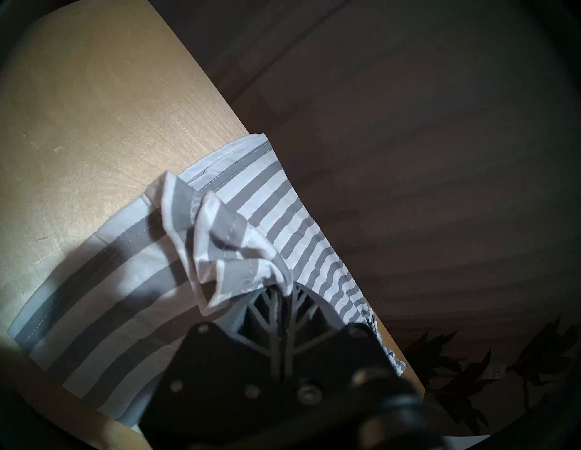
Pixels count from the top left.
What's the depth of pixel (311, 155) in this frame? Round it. About 86 centimeters.
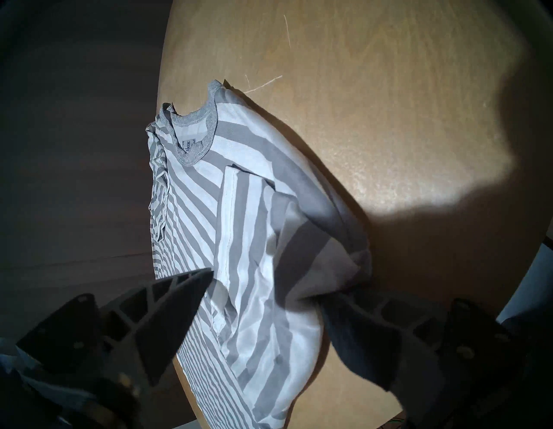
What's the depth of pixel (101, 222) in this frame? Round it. About 92 centimeters.
